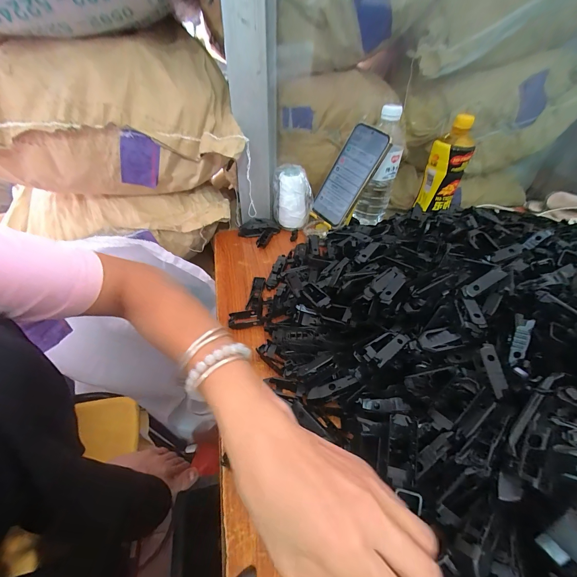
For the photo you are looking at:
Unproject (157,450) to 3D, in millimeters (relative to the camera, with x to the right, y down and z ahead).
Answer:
(-211, 261, 462)

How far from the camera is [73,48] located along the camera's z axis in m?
0.394

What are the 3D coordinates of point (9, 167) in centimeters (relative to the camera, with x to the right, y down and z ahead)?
(-40.9, -17.7, 41.9)

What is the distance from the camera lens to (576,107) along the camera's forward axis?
0.606 meters

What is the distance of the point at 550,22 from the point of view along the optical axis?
497 mm

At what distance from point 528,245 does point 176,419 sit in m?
0.773

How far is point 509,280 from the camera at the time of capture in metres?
0.275

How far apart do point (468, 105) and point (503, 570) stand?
2.446ft

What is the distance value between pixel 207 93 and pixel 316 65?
219mm

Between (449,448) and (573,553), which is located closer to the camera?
(573,553)

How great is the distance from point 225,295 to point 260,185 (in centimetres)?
24.2

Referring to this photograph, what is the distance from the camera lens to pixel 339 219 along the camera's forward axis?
514 millimetres

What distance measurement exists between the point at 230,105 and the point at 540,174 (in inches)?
41.13

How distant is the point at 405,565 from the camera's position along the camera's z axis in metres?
0.143

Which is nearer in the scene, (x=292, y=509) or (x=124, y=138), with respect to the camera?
(x=292, y=509)

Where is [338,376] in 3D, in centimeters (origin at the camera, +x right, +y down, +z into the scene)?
(5.4, 9.5, 31.0)

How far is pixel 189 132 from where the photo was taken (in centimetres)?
45.8

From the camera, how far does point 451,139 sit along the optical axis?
538 millimetres

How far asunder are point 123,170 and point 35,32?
181 mm

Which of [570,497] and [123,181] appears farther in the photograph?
[123,181]

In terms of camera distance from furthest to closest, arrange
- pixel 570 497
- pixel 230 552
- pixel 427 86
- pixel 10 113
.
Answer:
pixel 427 86, pixel 10 113, pixel 230 552, pixel 570 497

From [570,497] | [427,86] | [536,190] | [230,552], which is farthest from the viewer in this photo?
[536,190]

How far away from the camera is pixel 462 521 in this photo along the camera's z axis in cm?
20.1
